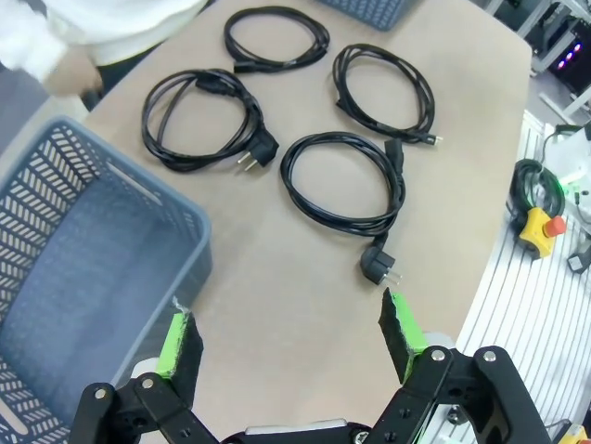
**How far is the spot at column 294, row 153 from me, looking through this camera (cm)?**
42.3 centimeters.

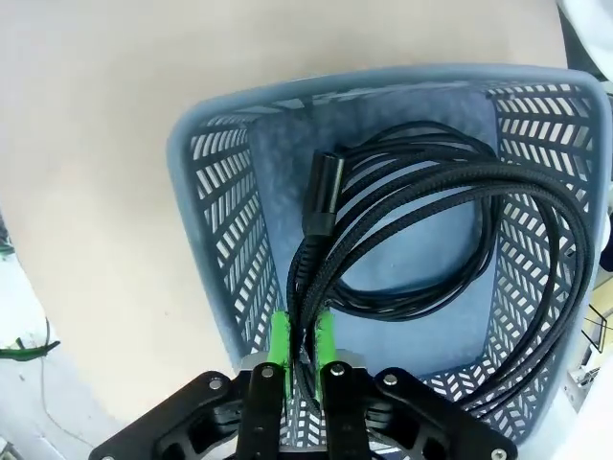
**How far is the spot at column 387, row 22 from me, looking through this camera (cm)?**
22.0 centimeters.

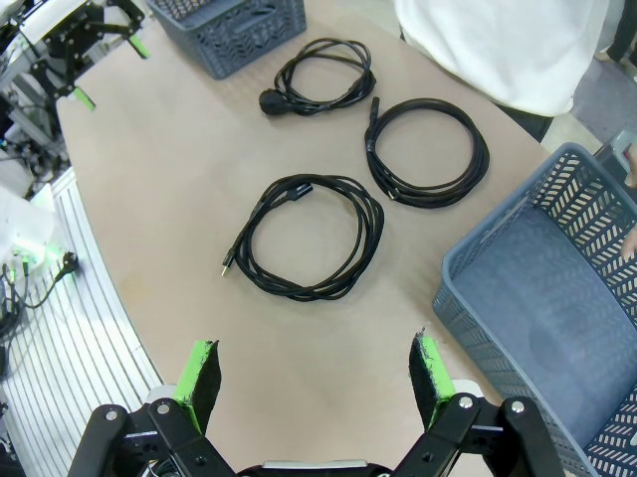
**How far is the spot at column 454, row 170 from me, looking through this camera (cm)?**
44.2 centimeters.

